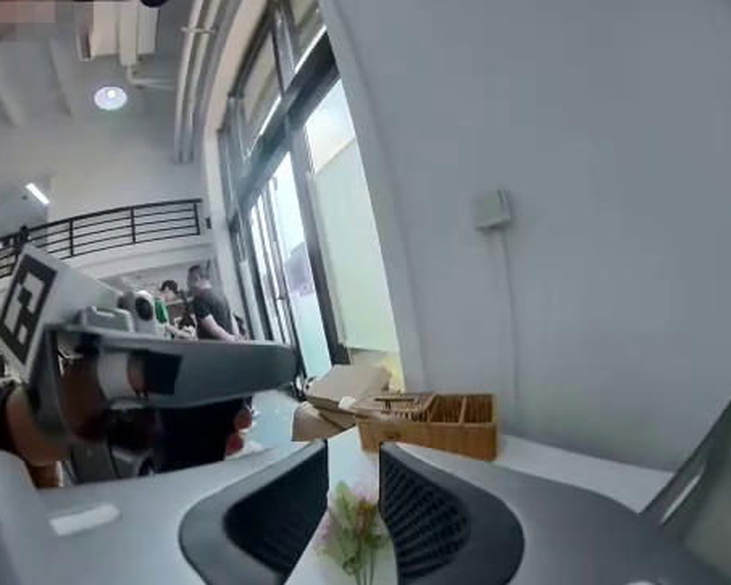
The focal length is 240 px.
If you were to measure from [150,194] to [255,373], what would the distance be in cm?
580.2

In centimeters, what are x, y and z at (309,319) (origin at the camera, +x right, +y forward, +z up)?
(-49.6, 209.1, -23.6)

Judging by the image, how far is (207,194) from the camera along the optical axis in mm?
3662

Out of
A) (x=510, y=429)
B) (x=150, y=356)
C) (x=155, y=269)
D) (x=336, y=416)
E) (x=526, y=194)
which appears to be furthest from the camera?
(x=155, y=269)

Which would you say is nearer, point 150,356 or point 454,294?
point 150,356

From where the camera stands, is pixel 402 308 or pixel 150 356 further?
pixel 402 308

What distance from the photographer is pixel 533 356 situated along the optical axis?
498 millimetres

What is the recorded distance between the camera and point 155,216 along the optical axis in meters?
3.823

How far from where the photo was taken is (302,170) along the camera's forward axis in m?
1.729

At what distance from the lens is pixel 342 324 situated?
171.5 cm

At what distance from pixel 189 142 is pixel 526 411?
5948 mm

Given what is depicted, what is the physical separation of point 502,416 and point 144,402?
73.5 centimetres

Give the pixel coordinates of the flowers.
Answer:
(355, 521)

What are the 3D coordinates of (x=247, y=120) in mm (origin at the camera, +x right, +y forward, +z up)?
(-1551, 2806, 2385)

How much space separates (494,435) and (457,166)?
2.047 ft

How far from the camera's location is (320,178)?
64.60 inches

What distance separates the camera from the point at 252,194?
8.621 feet

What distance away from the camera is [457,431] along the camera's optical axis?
402mm
